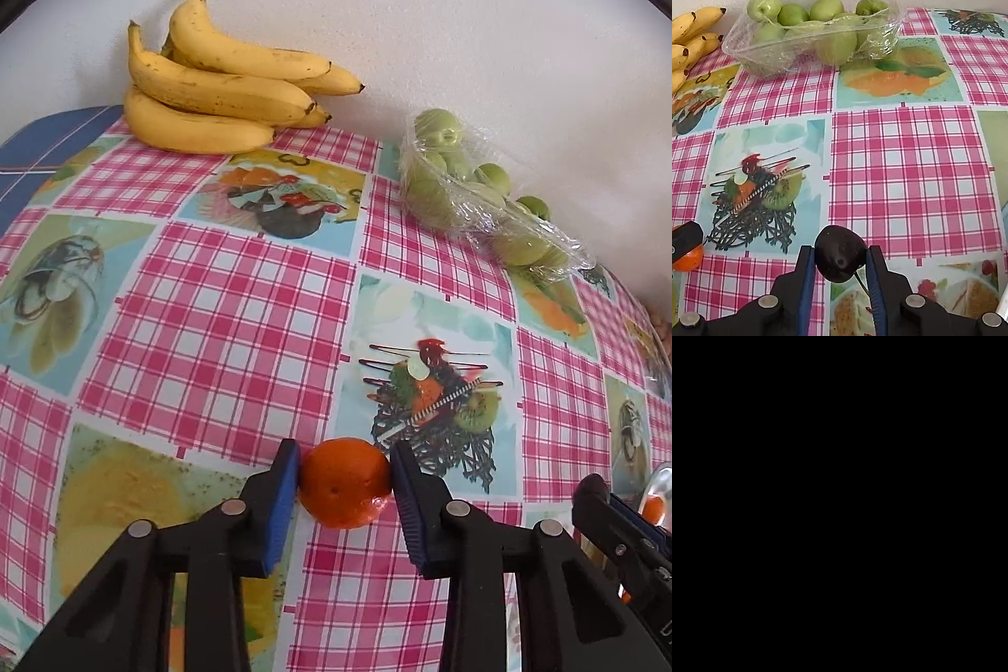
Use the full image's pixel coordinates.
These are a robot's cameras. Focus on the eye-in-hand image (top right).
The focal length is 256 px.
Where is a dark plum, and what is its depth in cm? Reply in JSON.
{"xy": [839, 259], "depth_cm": 11.6}
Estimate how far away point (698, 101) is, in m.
0.28
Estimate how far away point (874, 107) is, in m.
0.21
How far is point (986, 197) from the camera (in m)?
0.16
